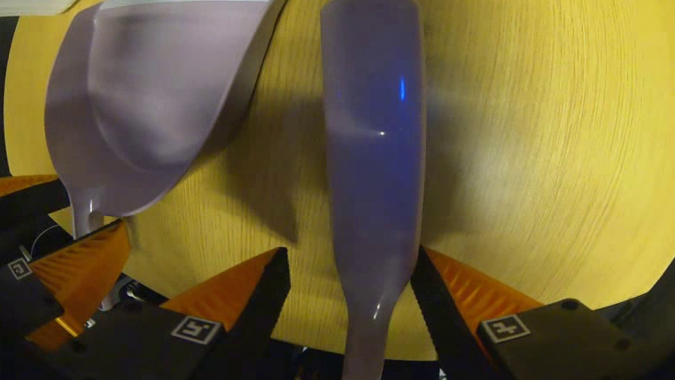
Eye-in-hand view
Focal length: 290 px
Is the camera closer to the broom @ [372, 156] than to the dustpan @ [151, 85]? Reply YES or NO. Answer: YES
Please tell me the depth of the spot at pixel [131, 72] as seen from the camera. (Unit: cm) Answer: 15 centimeters
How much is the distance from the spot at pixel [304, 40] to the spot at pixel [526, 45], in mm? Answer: 121 millimeters
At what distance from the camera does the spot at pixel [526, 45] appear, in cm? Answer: 11 centimeters
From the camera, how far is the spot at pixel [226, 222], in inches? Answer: 7 inches
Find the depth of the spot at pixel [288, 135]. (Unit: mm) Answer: 151 millimeters
